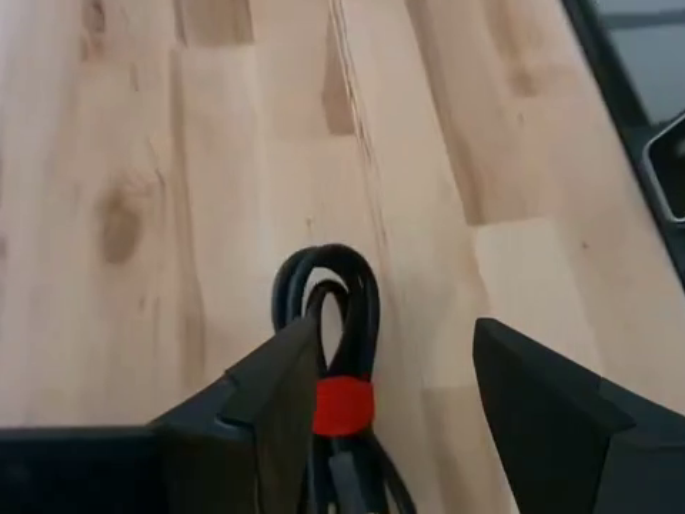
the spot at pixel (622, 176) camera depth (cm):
23.2
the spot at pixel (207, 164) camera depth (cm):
22.6
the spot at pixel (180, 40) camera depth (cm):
25.4
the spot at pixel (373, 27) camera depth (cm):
26.2
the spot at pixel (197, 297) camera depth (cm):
20.3
